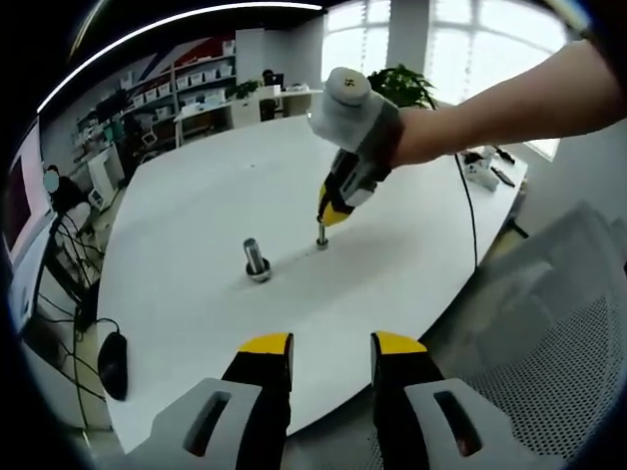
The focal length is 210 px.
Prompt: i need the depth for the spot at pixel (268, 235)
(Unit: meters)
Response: 0.364 m

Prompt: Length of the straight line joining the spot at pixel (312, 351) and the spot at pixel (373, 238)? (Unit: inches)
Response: 8.4 in

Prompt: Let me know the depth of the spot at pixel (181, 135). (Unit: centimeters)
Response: 341.8 cm

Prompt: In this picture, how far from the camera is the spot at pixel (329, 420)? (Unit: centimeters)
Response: 16.2 cm

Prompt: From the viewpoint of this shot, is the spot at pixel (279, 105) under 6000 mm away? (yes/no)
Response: Yes

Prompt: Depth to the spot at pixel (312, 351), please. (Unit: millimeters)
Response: 219 mm

